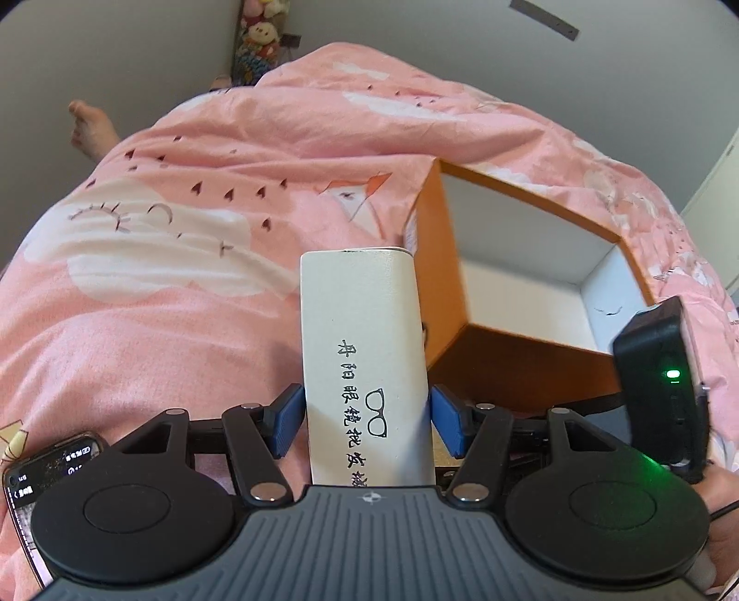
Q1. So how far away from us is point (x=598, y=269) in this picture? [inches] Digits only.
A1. 15.5

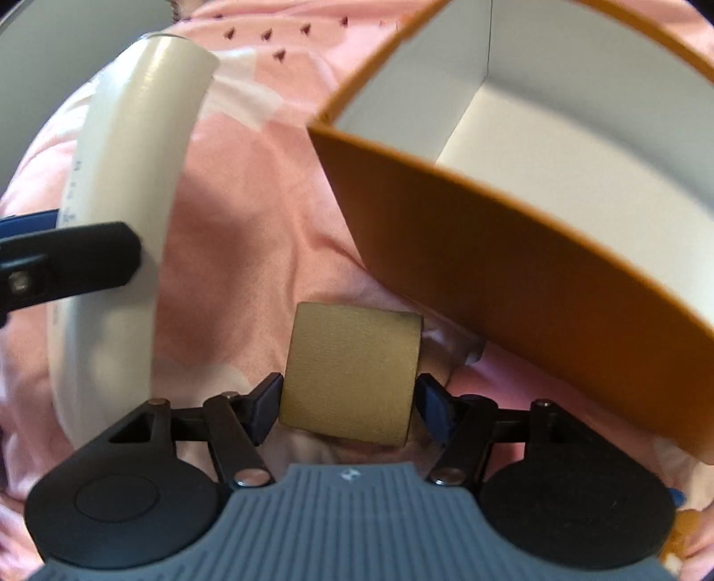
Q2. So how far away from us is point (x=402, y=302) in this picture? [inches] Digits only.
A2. 6.8

